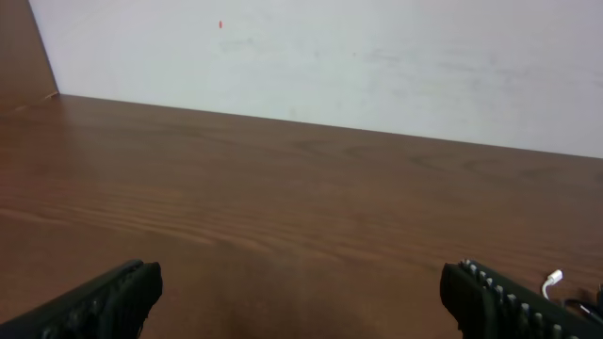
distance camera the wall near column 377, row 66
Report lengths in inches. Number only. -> 21.7
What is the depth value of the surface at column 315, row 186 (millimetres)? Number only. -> 428
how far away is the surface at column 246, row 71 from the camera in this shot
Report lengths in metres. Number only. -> 0.578
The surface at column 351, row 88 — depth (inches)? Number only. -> 22.6
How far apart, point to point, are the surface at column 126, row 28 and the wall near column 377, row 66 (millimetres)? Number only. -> 466
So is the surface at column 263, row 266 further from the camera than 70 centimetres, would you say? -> no
